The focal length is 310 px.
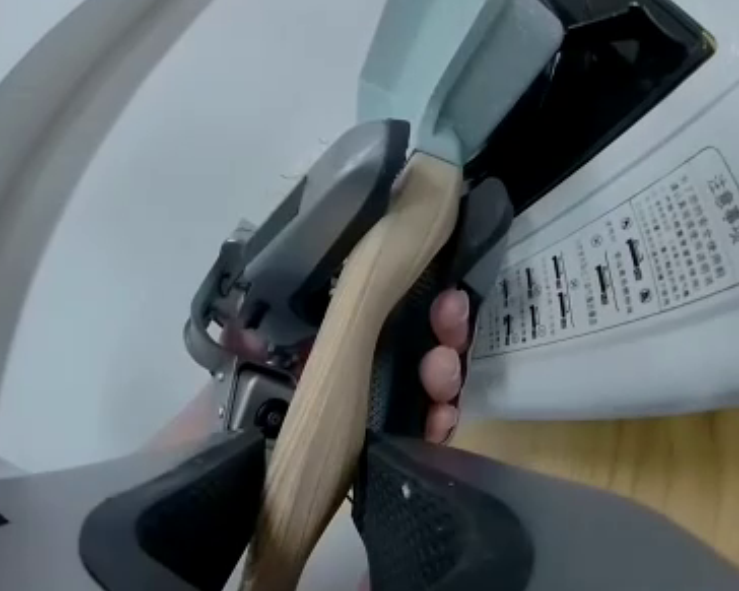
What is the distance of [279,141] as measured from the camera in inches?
20.43

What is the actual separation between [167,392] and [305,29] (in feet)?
3.00

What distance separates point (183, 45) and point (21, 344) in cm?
73.1

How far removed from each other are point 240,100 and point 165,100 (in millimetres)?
157

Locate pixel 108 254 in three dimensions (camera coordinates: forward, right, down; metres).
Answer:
(0.359, -0.393, -0.061)

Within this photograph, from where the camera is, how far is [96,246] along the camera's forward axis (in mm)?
354

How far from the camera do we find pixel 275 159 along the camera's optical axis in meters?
0.51

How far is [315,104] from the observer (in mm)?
576

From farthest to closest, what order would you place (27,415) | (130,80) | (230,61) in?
1. (230,61)
2. (130,80)
3. (27,415)

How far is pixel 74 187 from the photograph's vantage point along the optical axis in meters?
0.36

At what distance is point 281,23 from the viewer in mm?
633

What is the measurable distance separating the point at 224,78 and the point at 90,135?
12.04 inches

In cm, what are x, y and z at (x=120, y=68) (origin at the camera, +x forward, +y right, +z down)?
(44.1, -53.0, -51.9)

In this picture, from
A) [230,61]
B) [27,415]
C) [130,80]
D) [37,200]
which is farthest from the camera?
[230,61]

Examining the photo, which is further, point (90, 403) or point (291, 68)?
point (291, 68)

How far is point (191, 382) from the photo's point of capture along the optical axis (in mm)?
365

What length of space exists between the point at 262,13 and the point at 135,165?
617 mm

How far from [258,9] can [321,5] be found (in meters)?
0.20

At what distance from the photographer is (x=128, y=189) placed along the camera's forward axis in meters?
0.39

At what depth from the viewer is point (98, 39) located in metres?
0.38

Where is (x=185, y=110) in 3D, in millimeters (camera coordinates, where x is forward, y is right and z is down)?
(470, -344, -366)

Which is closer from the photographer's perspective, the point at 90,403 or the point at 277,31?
the point at 90,403

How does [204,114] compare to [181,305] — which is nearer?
[181,305]
